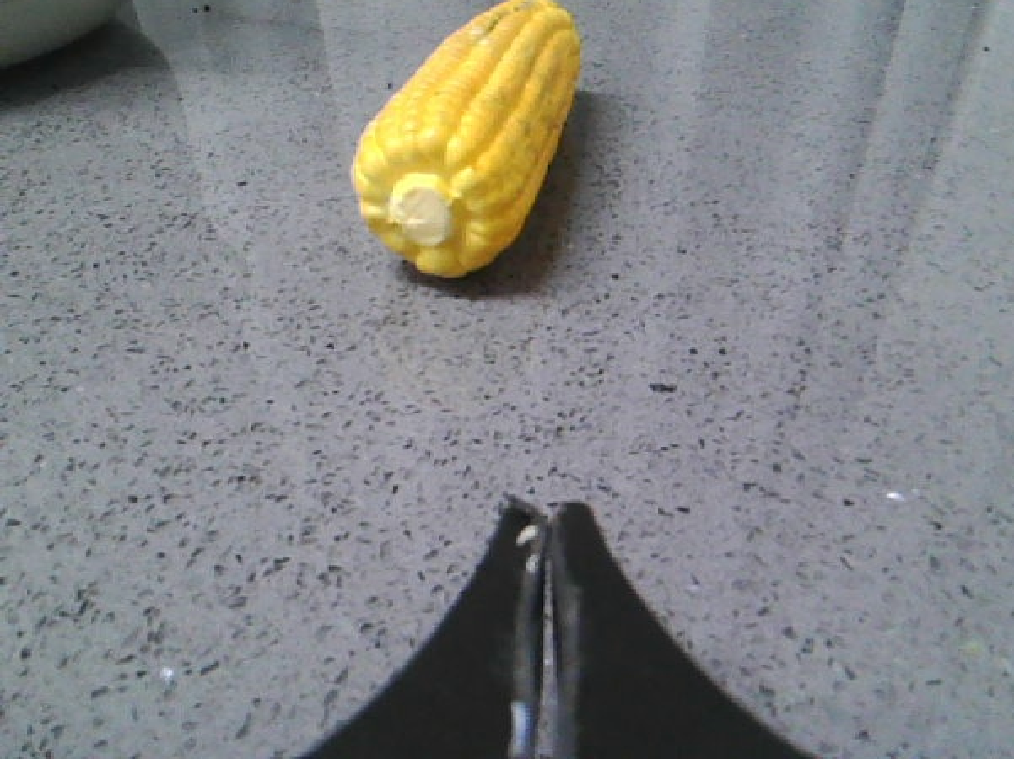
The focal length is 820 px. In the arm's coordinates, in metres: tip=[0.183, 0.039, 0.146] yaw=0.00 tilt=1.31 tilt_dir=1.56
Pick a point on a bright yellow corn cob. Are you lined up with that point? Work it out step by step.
Bright yellow corn cob: at (451, 161)
Where the gripper would land if lowered vertically: (551, 710)
Gap right in the image ~ -0.022 m
Gap up in the image ~ 0.119 m
Image right, in the arm's axes = (cos(yaw), sin(yaw)) = (cos(0.00), sin(0.00)) = (1.000, 0.000)
Image up, in the arm's axes = (-sin(yaw), cos(yaw)) = (0.000, 1.000)
Move = gap right * image right + gap up * image up = -0.022 * (1.000, 0.000) + 0.119 * (0.000, 1.000) = (-0.022, 0.119) m
Goal = tip + move = (0.183, 0.039) + (-0.022, 0.119) = (0.161, 0.158) m
Length of the move = sqrt((-0.022)**2 + 0.119**2) = 0.121 m
Lined up (within 0.02 m)? 0.121 >= 0.02, so no
